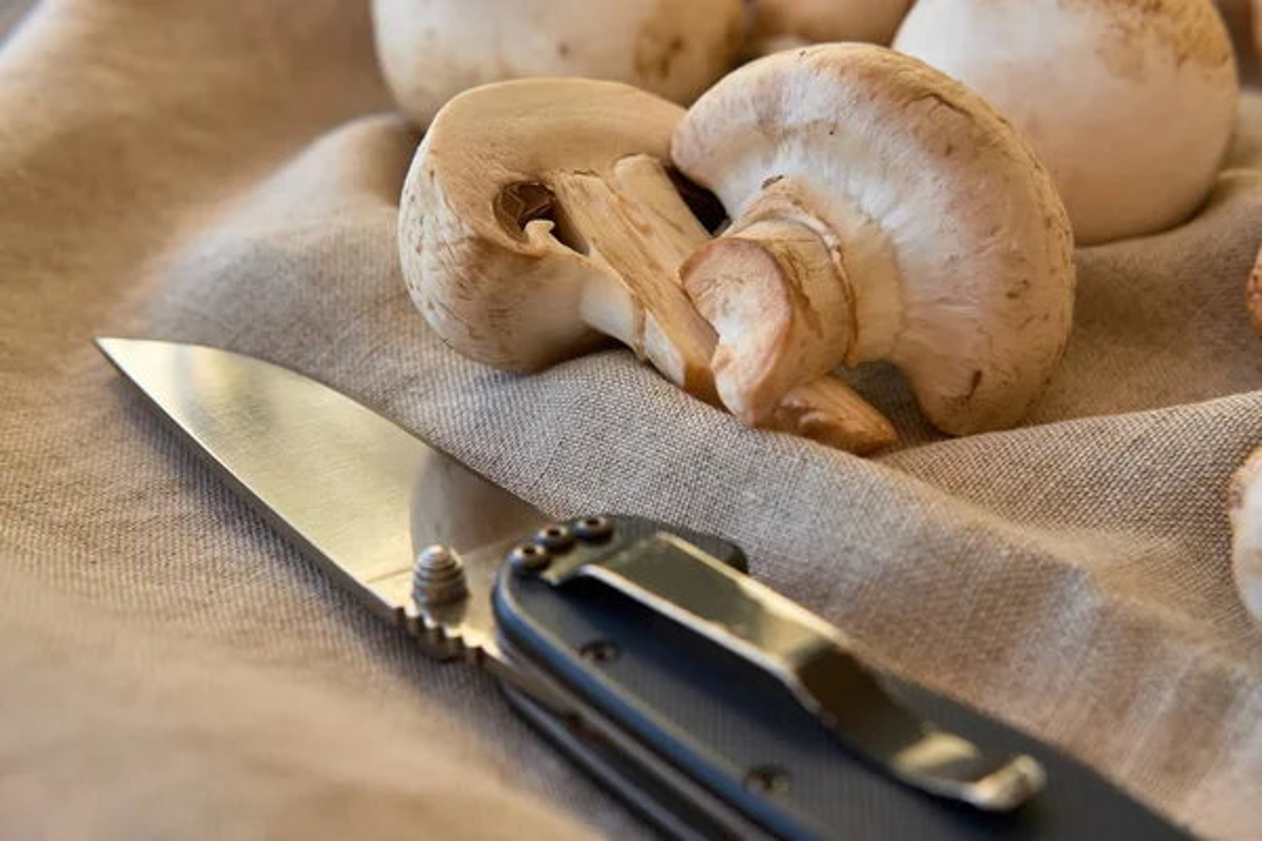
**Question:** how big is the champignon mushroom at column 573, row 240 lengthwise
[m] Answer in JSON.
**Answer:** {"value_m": 0.06}

